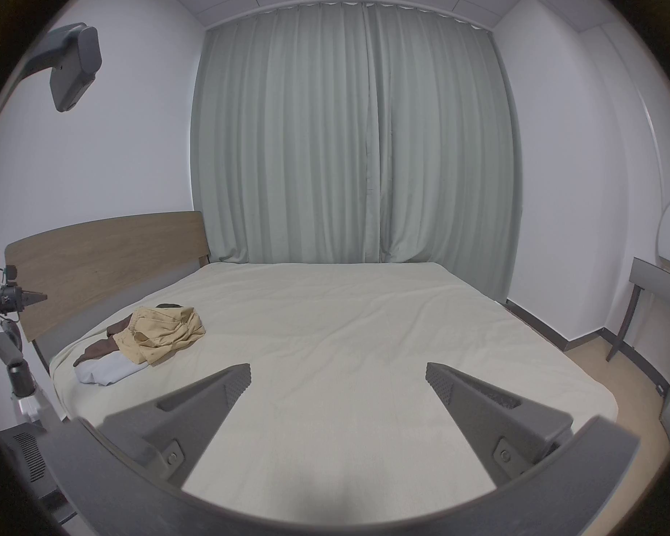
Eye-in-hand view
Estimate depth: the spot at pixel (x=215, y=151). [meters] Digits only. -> 1.25
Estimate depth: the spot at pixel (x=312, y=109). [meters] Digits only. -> 1.16
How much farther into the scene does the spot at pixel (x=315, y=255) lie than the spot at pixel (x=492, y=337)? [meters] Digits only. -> 1.02
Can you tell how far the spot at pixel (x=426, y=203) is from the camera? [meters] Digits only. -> 1.28
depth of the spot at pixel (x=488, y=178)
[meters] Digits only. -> 1.16
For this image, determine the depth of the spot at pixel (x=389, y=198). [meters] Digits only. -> 1.34
